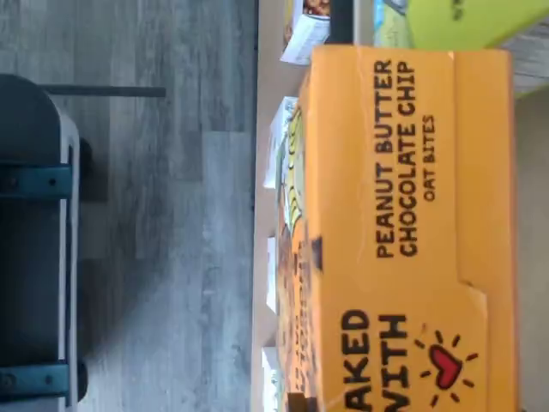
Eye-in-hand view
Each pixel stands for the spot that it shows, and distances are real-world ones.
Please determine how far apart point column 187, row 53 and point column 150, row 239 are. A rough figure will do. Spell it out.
Thirty-six centimetres.
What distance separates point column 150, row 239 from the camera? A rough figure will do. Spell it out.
Ninety-seven centimetres.
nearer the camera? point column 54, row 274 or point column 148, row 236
Point column 54, row 274.
